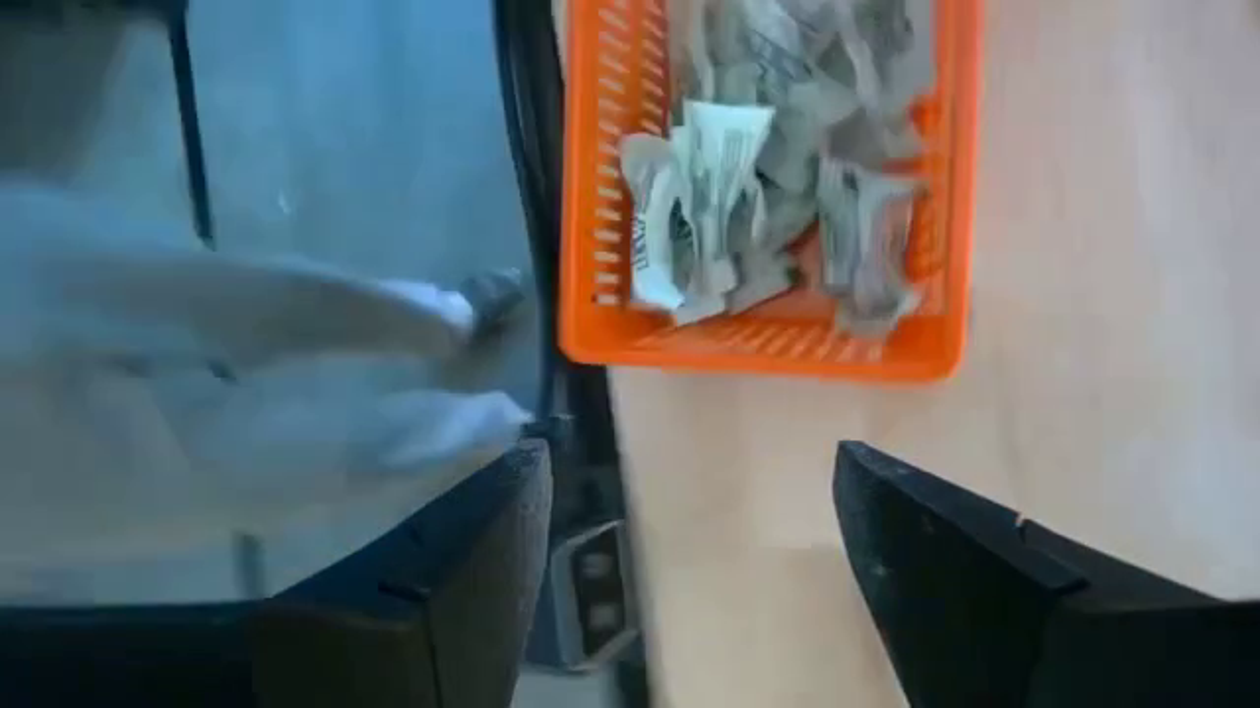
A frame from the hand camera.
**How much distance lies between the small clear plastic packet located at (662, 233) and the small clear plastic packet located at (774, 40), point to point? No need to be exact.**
That's roughly 3 in.

